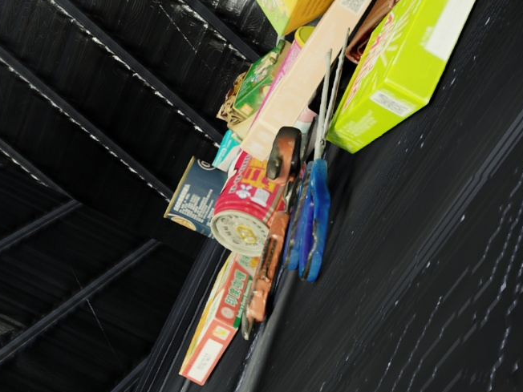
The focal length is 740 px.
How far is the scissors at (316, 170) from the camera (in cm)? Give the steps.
Opposite edges: (329, 61), (303, 281)
Physical span across the view ≈ 13.9 cm
Span in pixels = √((329 - 303)² + (281 - 61)²) = 222 px
Distance from the camera = focal length × physical span / span in pixels = 740 × 13.9 / 222 = 46.3 cm
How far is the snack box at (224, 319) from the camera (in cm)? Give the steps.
Opposite edges: (245, 255), (194, 382)
Physical span across the view ≈ 13.2 cm
Span in pixels = √((245 - 194)² + (382 - 255)²) = 137 px
Distance from the camera = focal length × physical span / span in pixels = 740 × 13.2 / 137 = 71.3 cm
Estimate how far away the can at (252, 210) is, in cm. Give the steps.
Opposite edges: (266, 163), (223, 246)
Physical span across the view ≈ 8.6 cm
Span in pixels = √((266 - 223)² + (246 - 163)²) = 93 px
Distance from the camera = focal length × physical span / span in pixels = 740 × 8.6 / 93 = 68.4 cm
